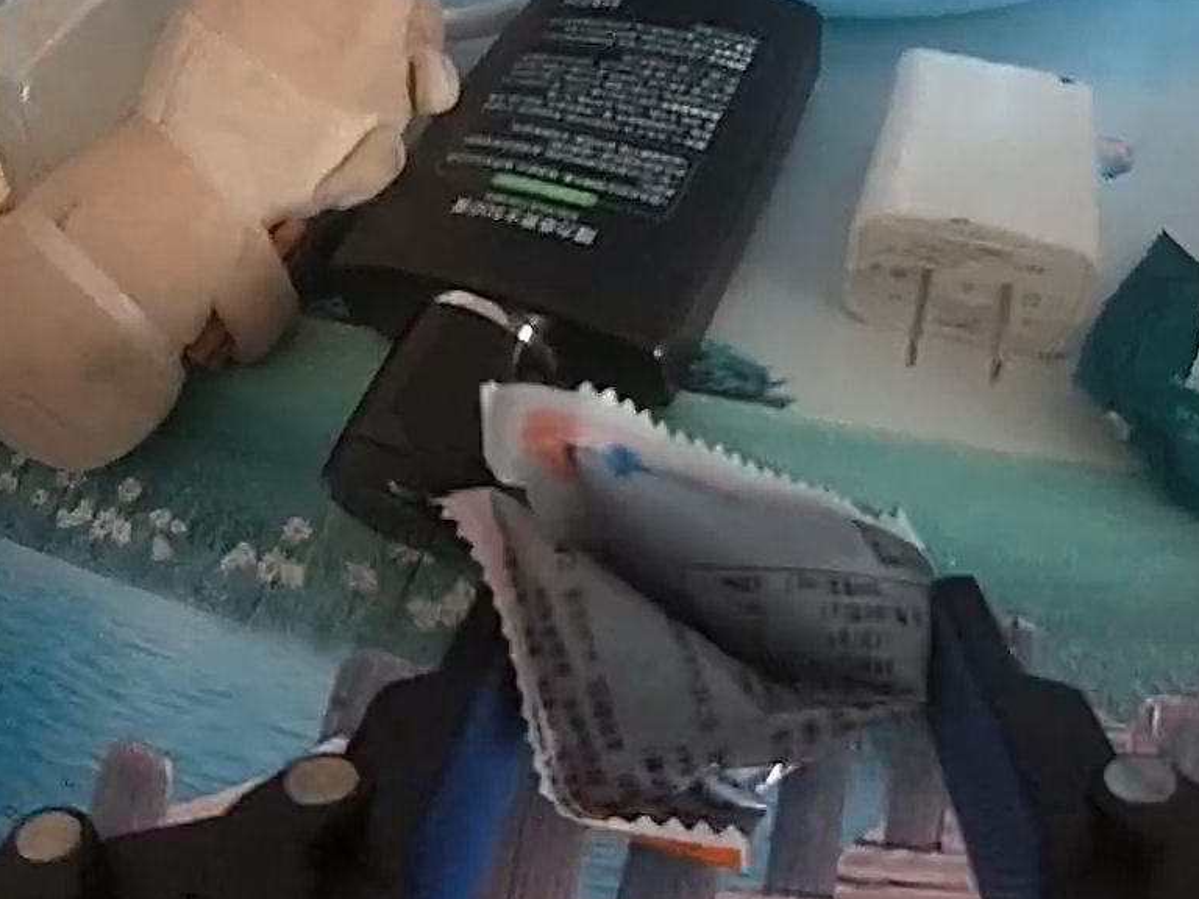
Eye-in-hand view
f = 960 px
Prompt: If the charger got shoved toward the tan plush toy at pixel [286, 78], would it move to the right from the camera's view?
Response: no

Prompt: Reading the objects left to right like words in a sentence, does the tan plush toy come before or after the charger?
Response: before

